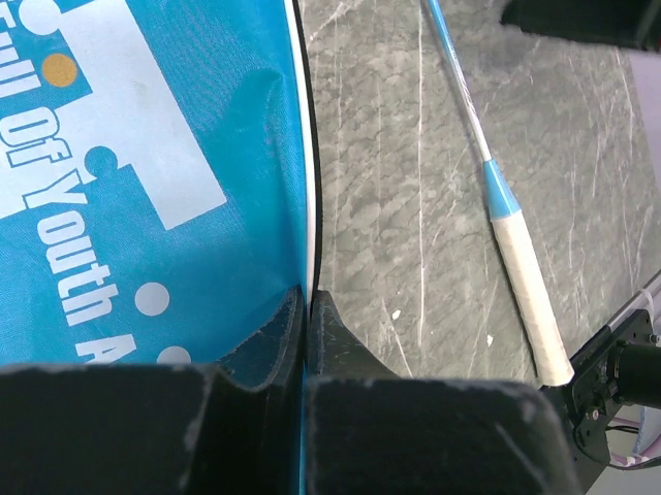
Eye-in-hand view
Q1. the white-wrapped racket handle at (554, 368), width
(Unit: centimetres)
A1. 2.5 centimetres

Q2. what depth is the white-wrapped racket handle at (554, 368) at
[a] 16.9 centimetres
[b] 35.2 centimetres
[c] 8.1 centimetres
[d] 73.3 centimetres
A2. [b]

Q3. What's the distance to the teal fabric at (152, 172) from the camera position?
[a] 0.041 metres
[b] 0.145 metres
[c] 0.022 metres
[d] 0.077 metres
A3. [b]

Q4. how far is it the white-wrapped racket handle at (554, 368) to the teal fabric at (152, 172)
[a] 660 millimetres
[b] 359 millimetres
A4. [b]

